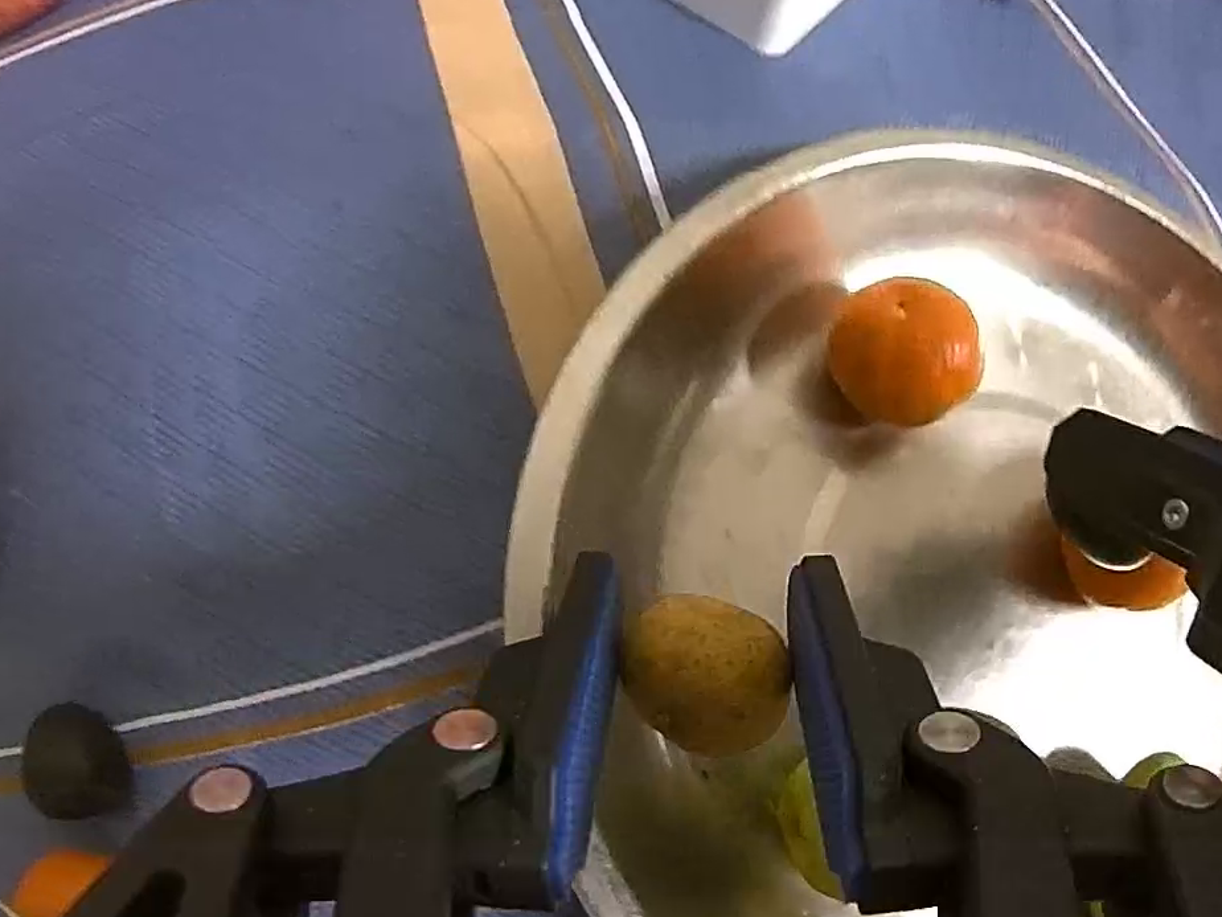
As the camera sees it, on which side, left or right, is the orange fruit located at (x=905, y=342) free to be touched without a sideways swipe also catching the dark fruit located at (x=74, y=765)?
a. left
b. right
b
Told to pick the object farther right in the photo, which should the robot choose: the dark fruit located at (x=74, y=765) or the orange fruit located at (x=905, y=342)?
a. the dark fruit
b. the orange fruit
b
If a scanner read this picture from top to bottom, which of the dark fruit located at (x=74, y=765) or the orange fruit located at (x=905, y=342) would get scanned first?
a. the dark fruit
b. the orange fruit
b
